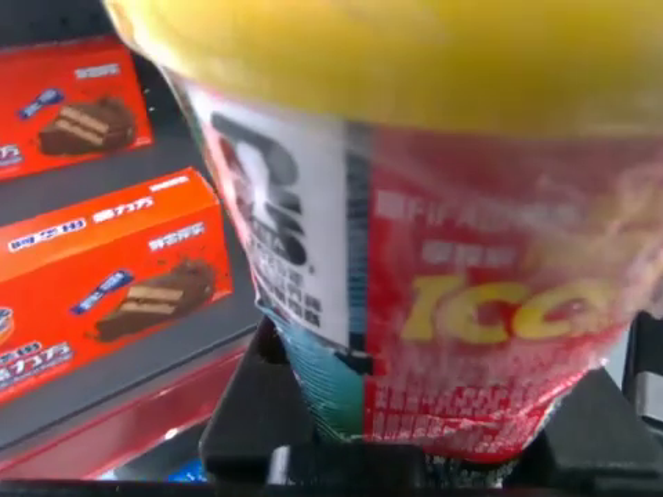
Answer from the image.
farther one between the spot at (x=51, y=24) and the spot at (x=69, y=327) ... The spot at (x=51, y=24)
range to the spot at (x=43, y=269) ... 9.9 inches
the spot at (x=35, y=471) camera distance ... 11.4 inches
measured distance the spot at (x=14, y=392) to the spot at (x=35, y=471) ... 1.9 inches
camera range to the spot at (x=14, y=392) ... 11.5 inches
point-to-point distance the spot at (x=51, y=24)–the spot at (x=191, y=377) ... 12.1 inches
